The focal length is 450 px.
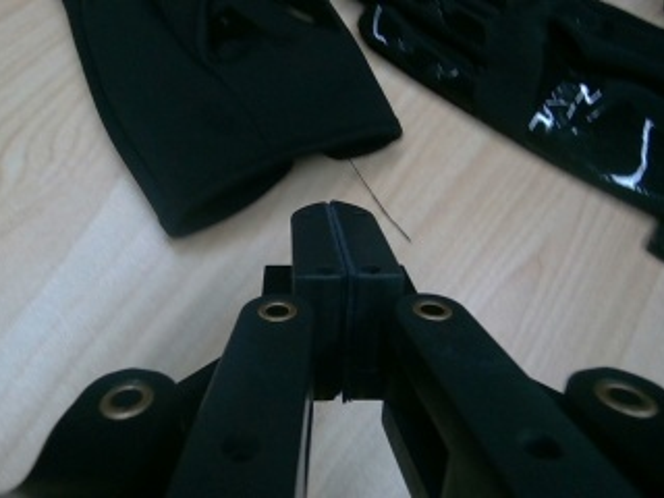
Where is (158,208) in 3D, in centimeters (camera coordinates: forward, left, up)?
(13.4, 5.3, 1.2)

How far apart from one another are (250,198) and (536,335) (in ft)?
0.340

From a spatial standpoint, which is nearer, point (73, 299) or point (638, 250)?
point (73, 299)

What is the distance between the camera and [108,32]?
0.497 ft

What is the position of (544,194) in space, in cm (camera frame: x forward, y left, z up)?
(17.6, -8.0, 2.1)

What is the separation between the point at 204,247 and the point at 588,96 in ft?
0.500

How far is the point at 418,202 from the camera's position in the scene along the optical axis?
0.163 m

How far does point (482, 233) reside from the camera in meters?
0.164

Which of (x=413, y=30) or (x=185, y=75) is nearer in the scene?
(x=185, y=75)

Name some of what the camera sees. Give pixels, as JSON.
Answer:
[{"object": "thin loose thread", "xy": [378, 196]}]

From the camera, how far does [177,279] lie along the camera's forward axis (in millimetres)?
136

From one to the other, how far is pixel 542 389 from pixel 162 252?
112mm

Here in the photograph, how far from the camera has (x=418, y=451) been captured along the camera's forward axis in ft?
0.238

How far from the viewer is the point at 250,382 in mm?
59

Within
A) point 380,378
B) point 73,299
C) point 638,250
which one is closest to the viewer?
point 380,378

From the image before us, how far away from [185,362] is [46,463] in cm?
8.1

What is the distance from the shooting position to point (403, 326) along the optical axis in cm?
7.3

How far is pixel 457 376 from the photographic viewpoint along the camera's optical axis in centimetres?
6.1
